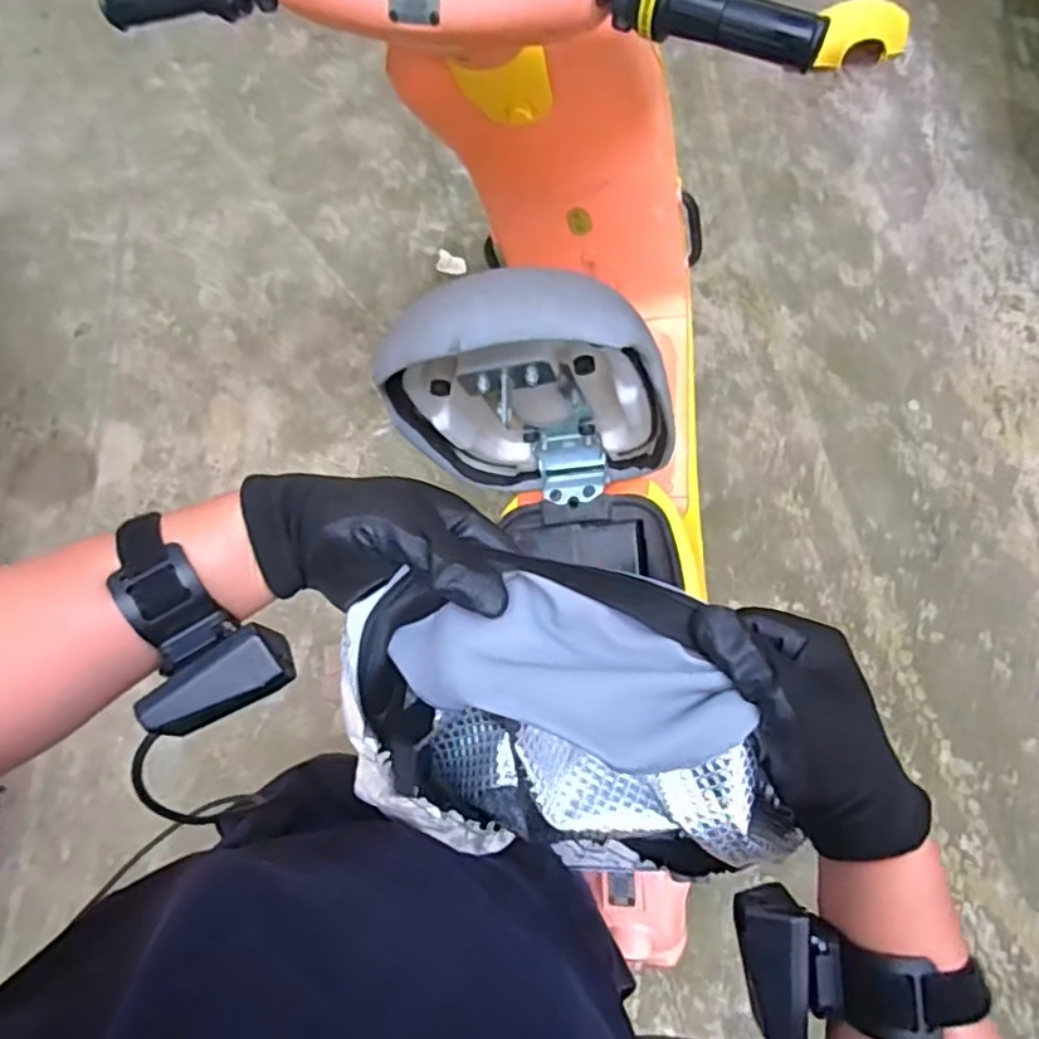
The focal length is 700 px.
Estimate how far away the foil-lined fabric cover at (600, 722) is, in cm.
35.6
